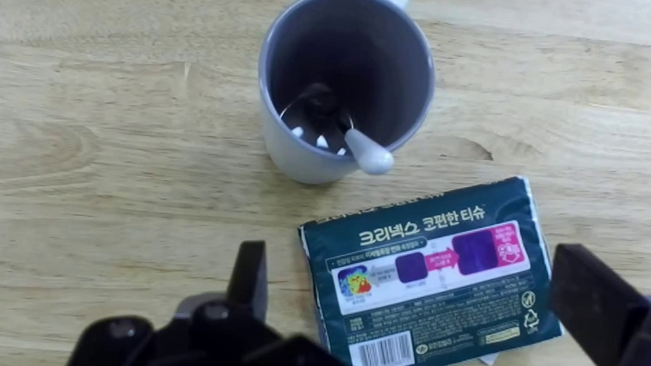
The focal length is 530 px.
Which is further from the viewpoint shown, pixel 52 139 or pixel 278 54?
pixel 52 139

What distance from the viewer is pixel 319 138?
36.6cm

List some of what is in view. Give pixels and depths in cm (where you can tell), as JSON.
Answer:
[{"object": "dark green tissue packet", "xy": [425, 285], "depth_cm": 33.7}, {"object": "mug", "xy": [299, 158]}]

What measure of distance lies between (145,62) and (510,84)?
0.867 feet

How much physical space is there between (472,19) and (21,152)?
1.088 feet

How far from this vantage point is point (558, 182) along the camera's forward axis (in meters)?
0.395

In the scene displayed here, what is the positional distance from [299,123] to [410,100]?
11.2 centimetres

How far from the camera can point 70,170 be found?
0.346 metres

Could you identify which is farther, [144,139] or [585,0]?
[585,0]

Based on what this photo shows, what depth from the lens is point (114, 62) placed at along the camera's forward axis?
1.182 feet

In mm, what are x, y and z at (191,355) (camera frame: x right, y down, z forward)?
(-28, 37, 110)

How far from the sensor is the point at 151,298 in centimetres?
34.2

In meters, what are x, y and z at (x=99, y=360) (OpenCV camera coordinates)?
(-0.042, 0.033, 0.096)

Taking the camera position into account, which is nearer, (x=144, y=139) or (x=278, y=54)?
(x=278, y=54)

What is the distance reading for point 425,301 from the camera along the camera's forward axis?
1.100 feet

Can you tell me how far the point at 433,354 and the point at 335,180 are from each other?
13.0 centimetres

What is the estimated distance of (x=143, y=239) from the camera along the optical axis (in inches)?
13.64

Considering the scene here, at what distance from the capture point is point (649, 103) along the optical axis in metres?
0.415
